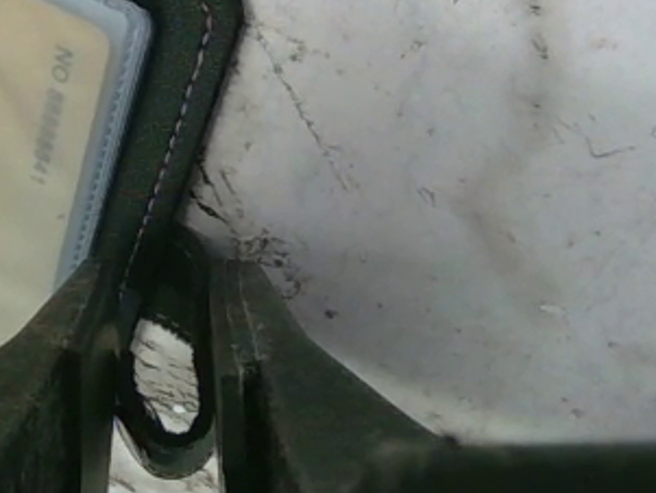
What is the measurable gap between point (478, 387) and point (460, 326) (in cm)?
1.2

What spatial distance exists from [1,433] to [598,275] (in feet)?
0.29

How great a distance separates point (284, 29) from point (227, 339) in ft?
0.15

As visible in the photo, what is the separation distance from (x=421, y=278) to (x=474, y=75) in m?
0.03

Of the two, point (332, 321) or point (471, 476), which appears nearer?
point (471, 476)

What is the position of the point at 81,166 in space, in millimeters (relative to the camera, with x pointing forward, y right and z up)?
(141, -38, 12)

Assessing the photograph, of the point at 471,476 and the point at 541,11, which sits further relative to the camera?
the point at 541,11

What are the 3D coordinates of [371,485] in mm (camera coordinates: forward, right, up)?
(39, 2, -9)

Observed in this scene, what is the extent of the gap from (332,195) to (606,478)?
0.11 m

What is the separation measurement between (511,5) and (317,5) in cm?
2.5

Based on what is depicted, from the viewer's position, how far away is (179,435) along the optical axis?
0.17 meters

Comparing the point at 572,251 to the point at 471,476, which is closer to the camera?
the point at 471,476

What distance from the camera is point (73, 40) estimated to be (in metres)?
0.13

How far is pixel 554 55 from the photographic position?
0.12m

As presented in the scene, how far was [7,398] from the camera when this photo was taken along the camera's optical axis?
88mm

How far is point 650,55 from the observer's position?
0.391 ft

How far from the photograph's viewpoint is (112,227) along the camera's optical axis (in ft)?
0.48

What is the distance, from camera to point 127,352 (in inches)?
6.06

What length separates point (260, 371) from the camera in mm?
97

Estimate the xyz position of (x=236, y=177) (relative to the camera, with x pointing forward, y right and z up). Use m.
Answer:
(0.144, -0.014, 0.011)

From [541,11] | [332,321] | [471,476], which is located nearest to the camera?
[471,476]

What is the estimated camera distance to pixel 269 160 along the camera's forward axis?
0.14 m

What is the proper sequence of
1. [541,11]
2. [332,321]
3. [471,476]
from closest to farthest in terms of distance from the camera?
[471,476] → [541,11] → [332,321]
